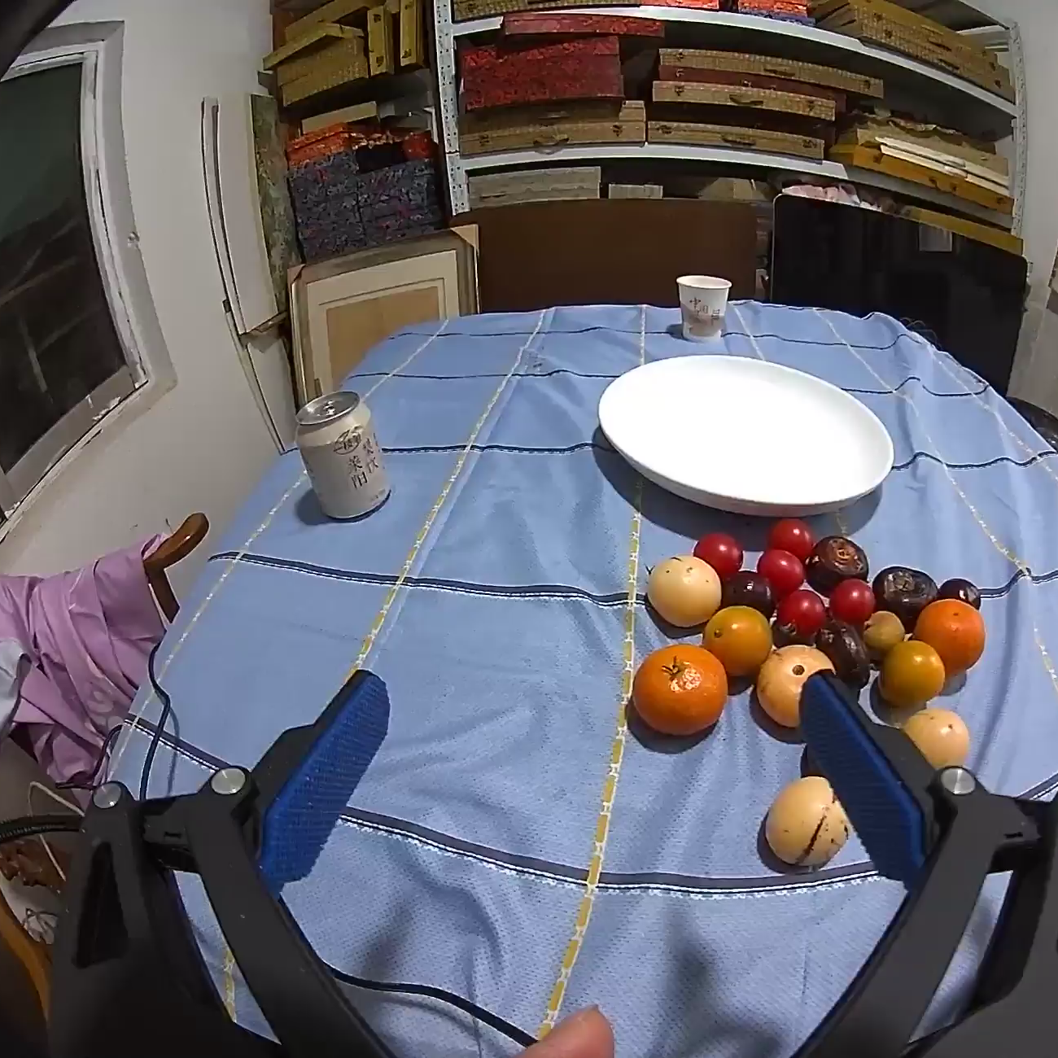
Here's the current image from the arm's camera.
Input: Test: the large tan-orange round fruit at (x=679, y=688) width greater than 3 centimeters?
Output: yes
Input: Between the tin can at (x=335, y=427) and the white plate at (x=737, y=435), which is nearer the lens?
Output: the tin can
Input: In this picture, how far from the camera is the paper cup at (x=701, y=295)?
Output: 58.9 centimeters
